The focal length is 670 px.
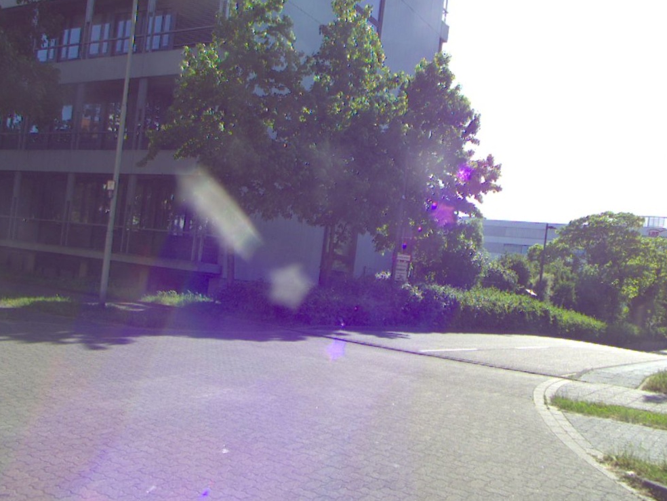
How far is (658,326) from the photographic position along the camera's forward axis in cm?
7534

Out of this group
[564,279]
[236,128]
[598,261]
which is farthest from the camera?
[598,261]

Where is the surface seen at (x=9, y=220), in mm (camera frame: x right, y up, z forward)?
(-14089, 1178, 30086)

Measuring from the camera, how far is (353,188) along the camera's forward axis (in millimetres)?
18679

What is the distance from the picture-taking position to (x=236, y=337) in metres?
12.8

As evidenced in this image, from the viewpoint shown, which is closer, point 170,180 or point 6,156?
point 170,180

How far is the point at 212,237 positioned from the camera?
78.3 ft

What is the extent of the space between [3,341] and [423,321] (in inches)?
524

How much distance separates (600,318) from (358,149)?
105ft

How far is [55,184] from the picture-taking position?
3104 centimetres

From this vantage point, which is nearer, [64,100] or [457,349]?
[457,349]

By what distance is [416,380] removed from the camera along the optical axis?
9.57 metres

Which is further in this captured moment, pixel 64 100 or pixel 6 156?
pixel 6 156

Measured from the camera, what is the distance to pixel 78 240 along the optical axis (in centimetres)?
2946

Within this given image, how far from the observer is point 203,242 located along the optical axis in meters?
23.7

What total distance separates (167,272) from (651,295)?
5545 cm

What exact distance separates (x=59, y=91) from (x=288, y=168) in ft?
20.9

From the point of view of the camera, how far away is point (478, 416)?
7.36 meters

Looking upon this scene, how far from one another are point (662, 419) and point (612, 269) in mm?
50347

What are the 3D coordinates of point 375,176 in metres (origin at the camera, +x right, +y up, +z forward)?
(1.21, 2.02, 19.30)

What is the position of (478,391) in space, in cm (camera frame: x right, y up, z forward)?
(201, -187, 903)

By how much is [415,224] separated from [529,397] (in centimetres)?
1449

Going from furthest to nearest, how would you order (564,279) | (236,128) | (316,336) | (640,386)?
(564,279), (236,128), (316,336), (640,386)
